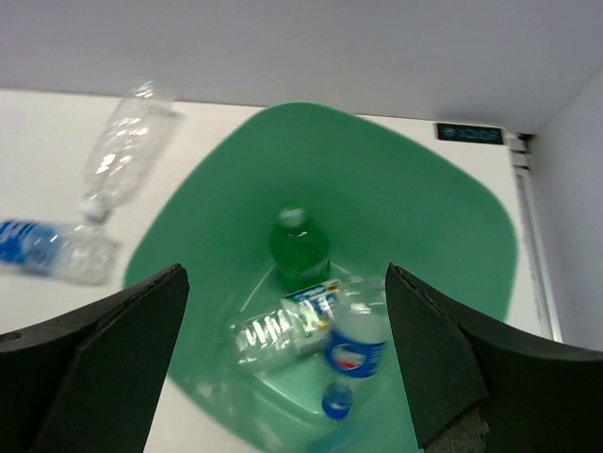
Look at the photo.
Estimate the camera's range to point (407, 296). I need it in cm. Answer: 11.9 centimeters.
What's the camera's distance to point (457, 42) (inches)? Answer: Its depth is about 18.1 inches.
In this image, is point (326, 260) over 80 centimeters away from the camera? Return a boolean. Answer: false
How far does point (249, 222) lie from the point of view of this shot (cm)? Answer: Around 34.2 centimeters.
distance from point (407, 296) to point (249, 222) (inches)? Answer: Close to 9.4 inches.
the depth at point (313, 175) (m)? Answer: 0.332 meters from the camera.
